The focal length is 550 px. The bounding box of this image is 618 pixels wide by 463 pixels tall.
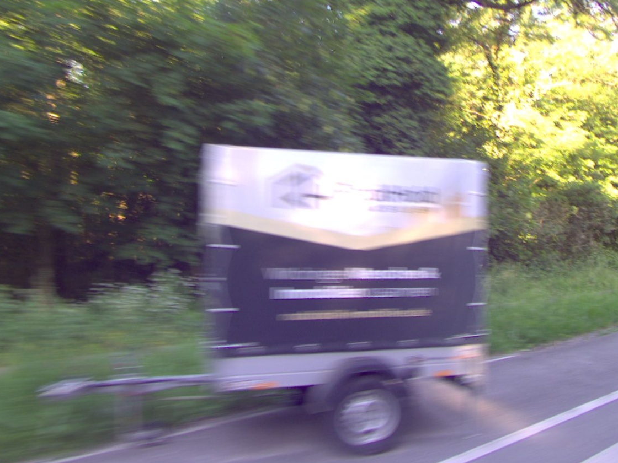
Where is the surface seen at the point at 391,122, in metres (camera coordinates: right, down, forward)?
(2.07, -2.61, 13.57)

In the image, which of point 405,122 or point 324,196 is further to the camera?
point 405,122

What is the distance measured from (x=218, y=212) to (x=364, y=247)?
3.62 feet

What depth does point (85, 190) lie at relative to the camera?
9.24 meters

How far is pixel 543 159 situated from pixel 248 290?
19.8 metres

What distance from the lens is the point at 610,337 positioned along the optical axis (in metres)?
8.44

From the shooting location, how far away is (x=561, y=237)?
19036 mm

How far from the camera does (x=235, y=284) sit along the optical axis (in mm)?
3865

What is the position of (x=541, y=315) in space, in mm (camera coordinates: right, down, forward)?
(4182, 1457, 9577)

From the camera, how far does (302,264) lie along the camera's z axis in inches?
157

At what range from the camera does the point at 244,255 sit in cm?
390

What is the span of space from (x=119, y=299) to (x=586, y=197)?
1809 cm

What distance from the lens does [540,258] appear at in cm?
1879

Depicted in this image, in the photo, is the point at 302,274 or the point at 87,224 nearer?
the point at 302,274

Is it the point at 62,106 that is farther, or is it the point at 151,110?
the point at 151,110

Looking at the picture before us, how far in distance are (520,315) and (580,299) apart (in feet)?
7.12

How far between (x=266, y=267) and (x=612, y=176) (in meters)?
22.2

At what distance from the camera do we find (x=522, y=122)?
20191 mm

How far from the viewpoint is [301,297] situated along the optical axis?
3.94 m

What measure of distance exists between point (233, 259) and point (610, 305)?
926 centimetres

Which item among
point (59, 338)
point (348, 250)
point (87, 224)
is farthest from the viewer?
point (87, 224)

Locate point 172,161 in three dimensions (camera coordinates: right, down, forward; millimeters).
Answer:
(-2353, -1174, 9667)

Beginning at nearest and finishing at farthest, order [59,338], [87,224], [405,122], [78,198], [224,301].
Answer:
[224,301] < [59,338] < [78,198] < [87,224] < [405,122]
